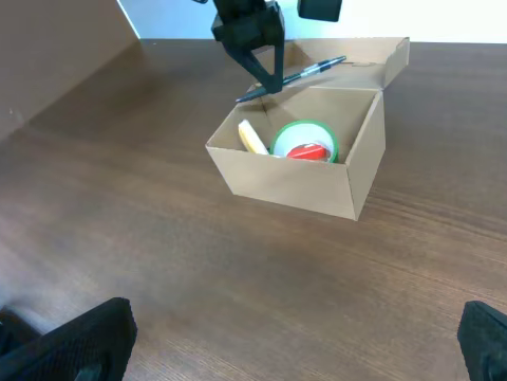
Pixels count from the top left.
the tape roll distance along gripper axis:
15 in.
